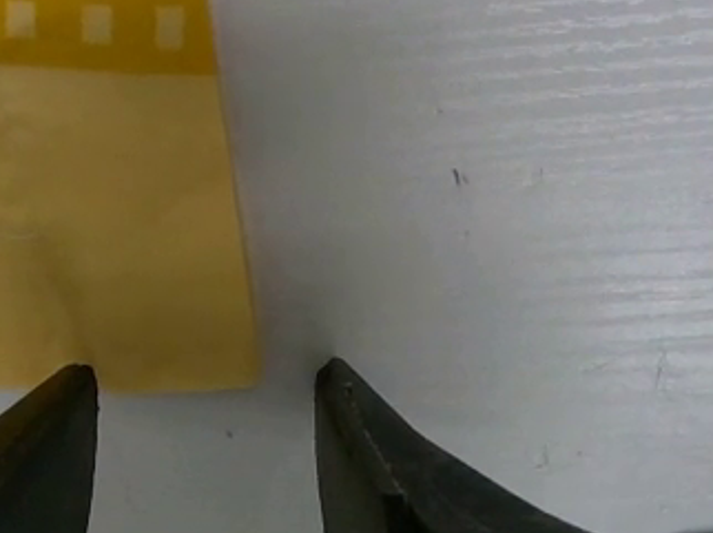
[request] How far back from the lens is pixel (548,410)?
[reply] Approximately 15.1 cm.
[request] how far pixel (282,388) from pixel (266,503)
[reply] Looks like 2.4 cm.
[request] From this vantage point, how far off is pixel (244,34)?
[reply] Around 12.7 cm.
